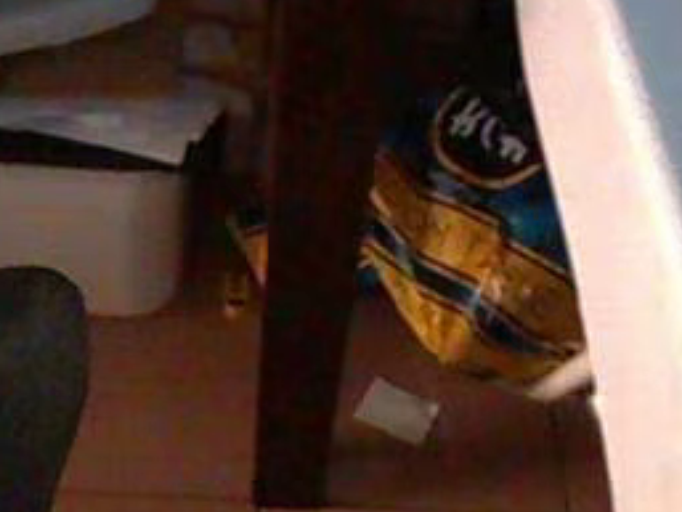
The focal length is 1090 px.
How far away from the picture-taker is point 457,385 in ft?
3.381

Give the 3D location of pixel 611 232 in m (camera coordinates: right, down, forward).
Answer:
(0.057, -0.005, 0.225)

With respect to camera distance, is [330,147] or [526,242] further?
[526,242]

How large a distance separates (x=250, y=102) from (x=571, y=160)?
70.8 centimetres

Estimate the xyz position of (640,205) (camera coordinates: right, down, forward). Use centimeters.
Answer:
(5.9, -1.0, 21.2)

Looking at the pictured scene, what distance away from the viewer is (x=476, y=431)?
99.8 cm

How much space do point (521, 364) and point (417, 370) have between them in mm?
106

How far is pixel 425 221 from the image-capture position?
0.944 m

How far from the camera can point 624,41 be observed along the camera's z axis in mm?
233

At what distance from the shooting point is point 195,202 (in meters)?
1.049

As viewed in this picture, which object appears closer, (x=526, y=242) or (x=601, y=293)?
(x=601, y=293)

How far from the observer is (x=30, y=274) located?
9.6 cm

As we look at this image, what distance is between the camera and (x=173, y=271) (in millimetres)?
1048

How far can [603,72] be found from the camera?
0.240 m

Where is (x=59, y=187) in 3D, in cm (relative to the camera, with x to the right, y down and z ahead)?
(-24.2, -5.9, 93.8)

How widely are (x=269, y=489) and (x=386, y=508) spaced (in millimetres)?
111

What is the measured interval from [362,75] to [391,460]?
46.7 cm

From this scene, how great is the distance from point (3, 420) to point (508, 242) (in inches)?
33.42

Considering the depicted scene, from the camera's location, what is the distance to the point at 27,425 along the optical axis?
0.084 metres

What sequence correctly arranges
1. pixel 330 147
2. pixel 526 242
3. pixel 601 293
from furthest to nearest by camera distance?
1. pixel 526 242
2. pixel 330 147
3. pixel 601 293

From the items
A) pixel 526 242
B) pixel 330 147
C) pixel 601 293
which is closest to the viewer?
pixel 601 293

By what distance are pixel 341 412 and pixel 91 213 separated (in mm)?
287
